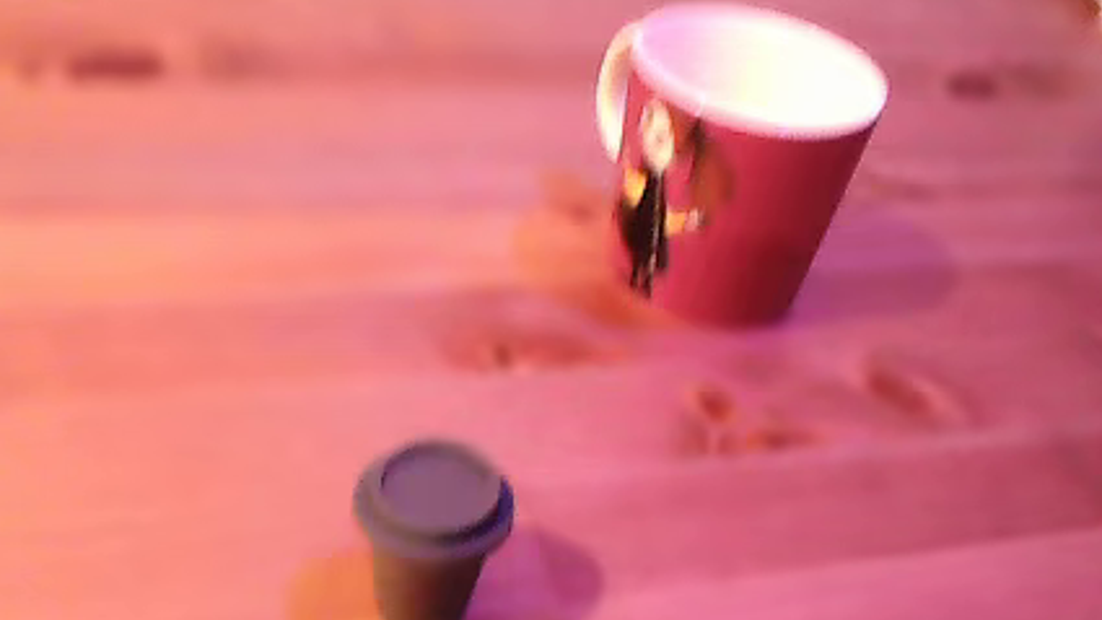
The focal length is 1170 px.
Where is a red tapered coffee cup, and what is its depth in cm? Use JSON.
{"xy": [727, 133], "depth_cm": 34.7}
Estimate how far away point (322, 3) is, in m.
0.536
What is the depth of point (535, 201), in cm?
44.3
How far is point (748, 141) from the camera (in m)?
0.348
